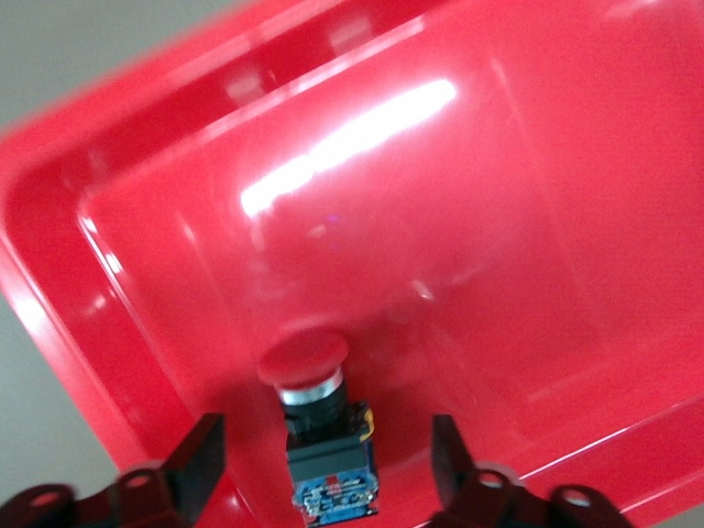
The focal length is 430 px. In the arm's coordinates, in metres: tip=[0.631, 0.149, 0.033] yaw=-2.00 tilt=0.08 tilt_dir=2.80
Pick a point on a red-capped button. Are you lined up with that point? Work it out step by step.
Red-capped button: pixel (314, 422)
Where the gripper would land: (329, 424)
Error right in the image ≈ -0.006 m
Error up in the image ≈ 0.002 m
Image right, in the arm's axes = (cos(yaw), sin(yaw)) = (cos(-2.00), sin(-2.00)) = (-0.416, -0.909)
Image up, in the arm's axes = (-sin(yaw), cos(yaw)) = (0.909, -0.416)
Move = error right × image right + error up × image up = -0.006 × (-0.416, -0.909) + 0.002 × (0.909, -0.416) = (0.004, 0.005) m
New position = tip + move = (0.631, 0.149) + (0.004, 0.005) = (0.635, 0.154) m
Distance to move = √(0.004² + 0.005²) = 0.006 m
Lined up (within 0.02 m)? 0.006 < 0.02, so yes
